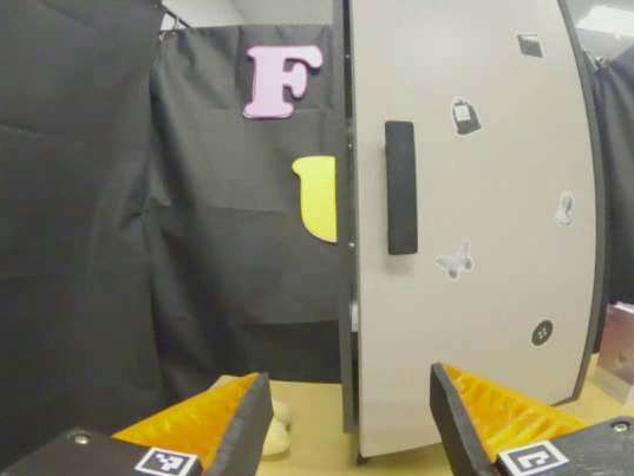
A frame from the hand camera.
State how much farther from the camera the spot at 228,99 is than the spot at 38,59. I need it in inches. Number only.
19

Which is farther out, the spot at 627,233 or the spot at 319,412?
spot at 627,233

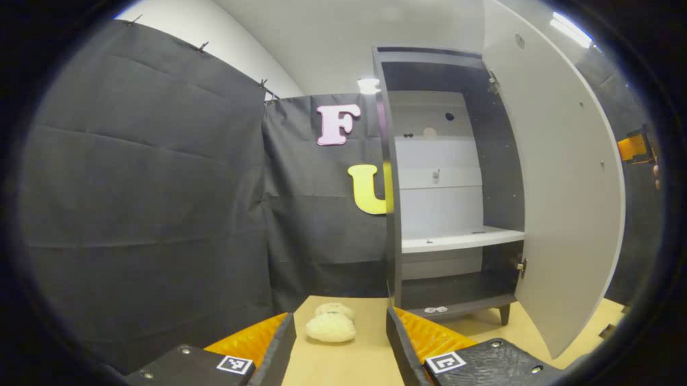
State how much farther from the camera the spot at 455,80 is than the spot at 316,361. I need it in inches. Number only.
8

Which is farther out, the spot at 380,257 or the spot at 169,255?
spot at 380,257

